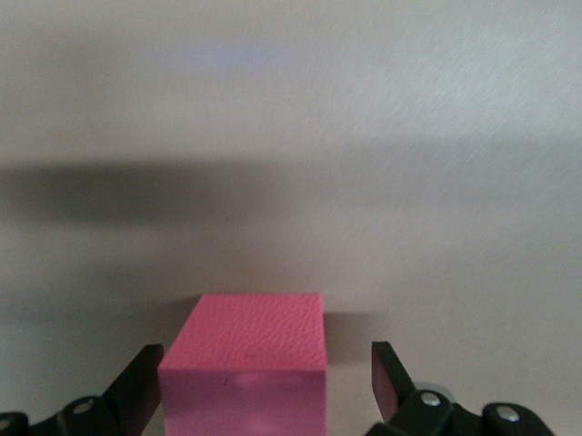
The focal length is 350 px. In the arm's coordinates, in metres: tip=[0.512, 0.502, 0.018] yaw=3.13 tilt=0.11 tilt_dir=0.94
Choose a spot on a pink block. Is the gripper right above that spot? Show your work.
Pink block: pixel (241, 371)
Where the gripper would land: (269, 347)
Gap right in the image: about -0.004 m
Gap up in the image: about 0.018 m, after correcting for the viewing angle (in raw pixels, the point is below the landing spot)
Image right, in the arm's axes = (cos(yaw), sin(yaw)) = (cos(3.13), sin(3.13)) = (-1.000, 0.012)
Image up, in the arm's axes = (-sin(yaw), cos(yaw)) = (-0.012, -1.000)
Move = gap right * image right + gap up * image up = -0.004 * (-1.000, 0.012) + 0.018 * (-0.012, -1.000) = (0.004, -0.018) m
New position = tip + move = (0.512, 0.502) + (0.004, -0.018) = (0.516, 0.484) m
Distance to move = sqrt(0.004^2 + (-0.018)^2) = 0.018 m
Lined up (within 0.02 m)? 0.018 < 0.02, so yes
